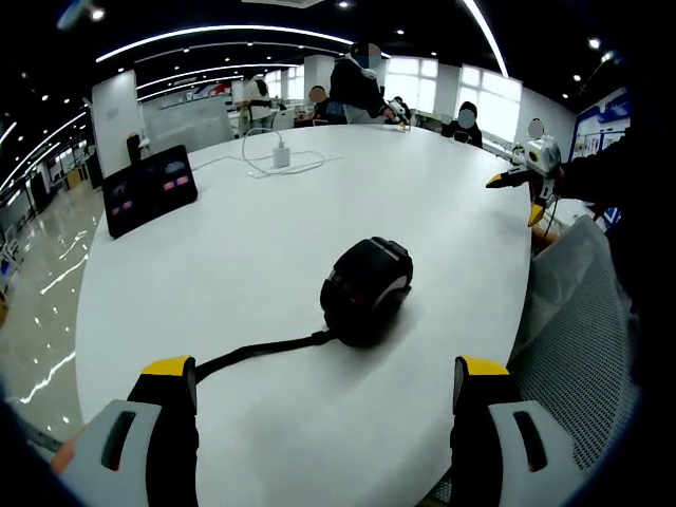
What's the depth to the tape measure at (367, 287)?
6.2 inches
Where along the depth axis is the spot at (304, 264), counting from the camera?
11.0 inches
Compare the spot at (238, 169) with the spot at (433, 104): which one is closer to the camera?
the spot at (238, 169)
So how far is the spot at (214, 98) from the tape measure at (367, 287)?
50.5 inches
